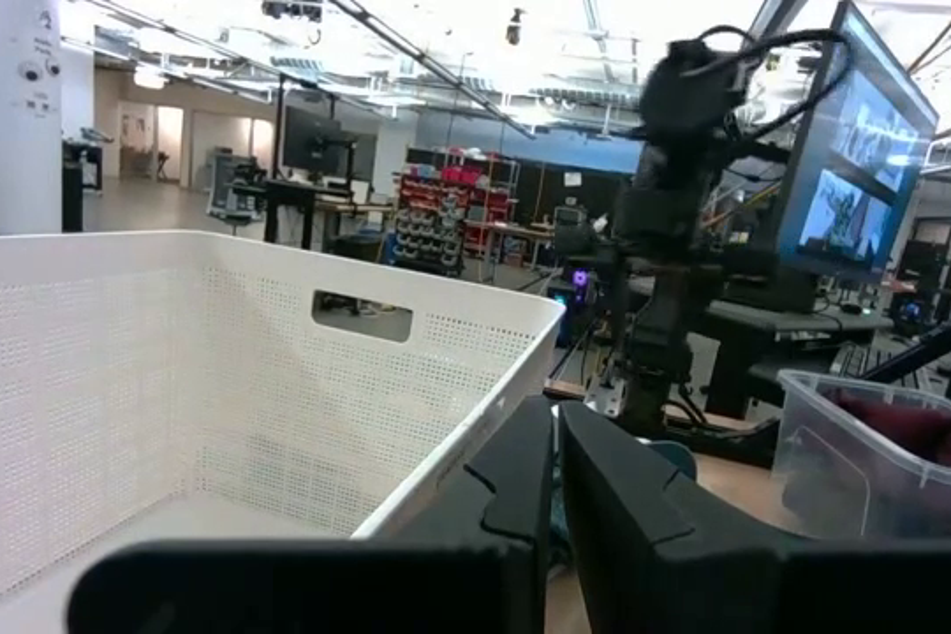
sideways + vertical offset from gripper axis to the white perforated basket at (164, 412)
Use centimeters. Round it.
left 26 centimeters, then down 15 centimeters
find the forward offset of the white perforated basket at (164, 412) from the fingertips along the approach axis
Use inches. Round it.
10 inches
